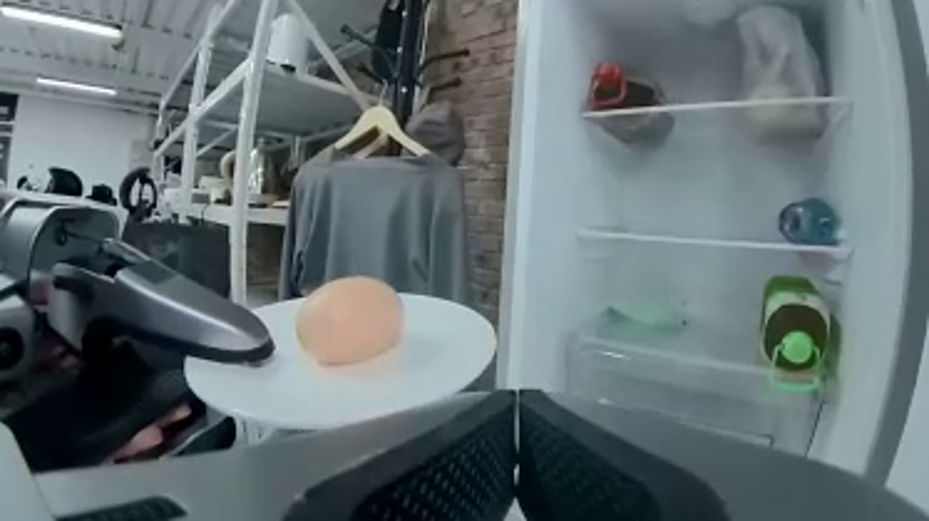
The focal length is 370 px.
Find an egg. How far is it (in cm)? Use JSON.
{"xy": [348, 318], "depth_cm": 15.9}
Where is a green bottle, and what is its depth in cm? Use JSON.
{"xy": [796, 328], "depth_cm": 41.2}
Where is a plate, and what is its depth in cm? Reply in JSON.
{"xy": [423, 343], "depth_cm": 18.5}
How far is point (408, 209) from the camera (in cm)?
76.5
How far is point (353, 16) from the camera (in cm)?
142.2
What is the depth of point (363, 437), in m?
0.075
